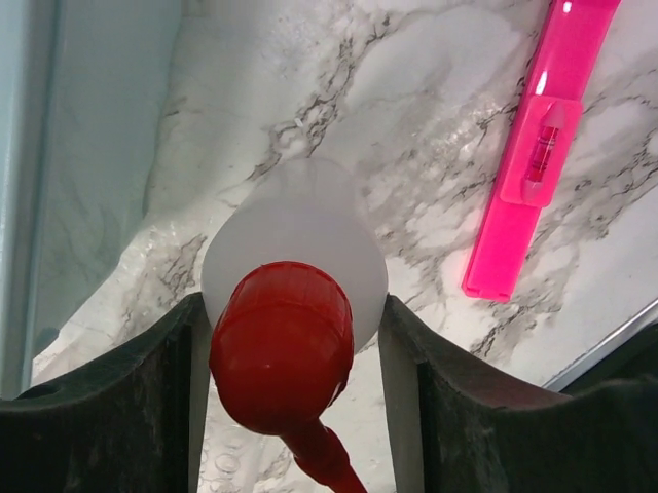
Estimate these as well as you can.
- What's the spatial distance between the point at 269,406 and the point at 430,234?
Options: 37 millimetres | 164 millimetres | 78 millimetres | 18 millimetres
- 164 millimetres
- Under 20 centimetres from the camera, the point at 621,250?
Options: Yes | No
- No
